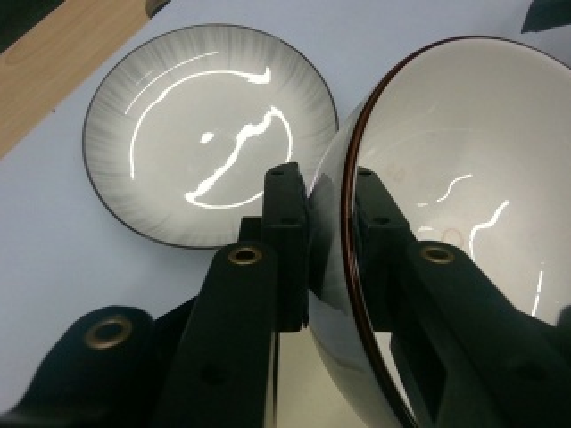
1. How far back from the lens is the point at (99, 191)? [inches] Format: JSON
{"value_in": 10.3}
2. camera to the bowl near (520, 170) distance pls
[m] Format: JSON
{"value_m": 0.128}
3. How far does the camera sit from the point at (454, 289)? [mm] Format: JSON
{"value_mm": 60}
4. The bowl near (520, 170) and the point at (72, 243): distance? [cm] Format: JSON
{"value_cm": 28.3}
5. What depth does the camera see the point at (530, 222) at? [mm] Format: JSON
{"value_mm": 130}
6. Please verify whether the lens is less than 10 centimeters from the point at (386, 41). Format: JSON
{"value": false}
